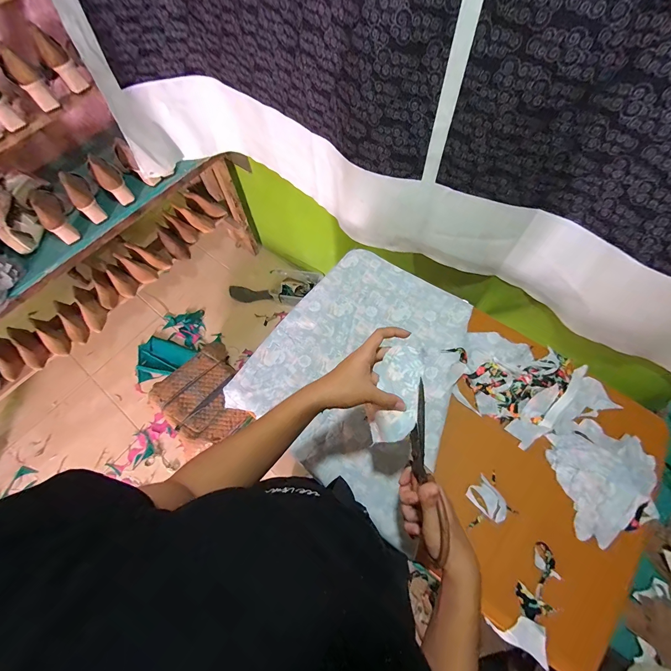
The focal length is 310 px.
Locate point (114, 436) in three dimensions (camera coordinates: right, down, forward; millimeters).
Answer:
(-962, 439, 1365)

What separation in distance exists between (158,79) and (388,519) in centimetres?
133.0

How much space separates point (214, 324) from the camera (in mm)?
1557

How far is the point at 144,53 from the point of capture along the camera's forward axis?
0.904m

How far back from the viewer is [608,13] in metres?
0.385

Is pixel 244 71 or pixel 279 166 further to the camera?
pixel 279 166

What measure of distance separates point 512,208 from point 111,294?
58.64 inches

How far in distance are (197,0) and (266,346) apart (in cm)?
90.5

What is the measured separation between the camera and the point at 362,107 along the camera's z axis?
619 millimetres

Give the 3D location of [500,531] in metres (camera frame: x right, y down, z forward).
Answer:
(0.278, 0.331, 0.529)

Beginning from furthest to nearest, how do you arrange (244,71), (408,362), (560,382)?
(244,71) > (560,382) > (408,362)

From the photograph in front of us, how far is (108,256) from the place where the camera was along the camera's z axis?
166.8 cm

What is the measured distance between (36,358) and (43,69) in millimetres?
1017

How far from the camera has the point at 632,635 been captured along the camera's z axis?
549mm

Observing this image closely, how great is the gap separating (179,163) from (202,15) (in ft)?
1.332

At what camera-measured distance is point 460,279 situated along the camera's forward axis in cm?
95.2

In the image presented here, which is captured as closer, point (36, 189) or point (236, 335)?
point (36, 189)

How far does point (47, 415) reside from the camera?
143.7 centimetres

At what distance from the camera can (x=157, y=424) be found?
1.360 metres

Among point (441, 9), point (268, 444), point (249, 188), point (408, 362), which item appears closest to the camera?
point (268, 444)

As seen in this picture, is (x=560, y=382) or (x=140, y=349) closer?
(x=560, y=382)

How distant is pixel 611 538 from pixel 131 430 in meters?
1.584

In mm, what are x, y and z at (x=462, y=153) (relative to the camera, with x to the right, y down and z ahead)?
(246, -353, 608)
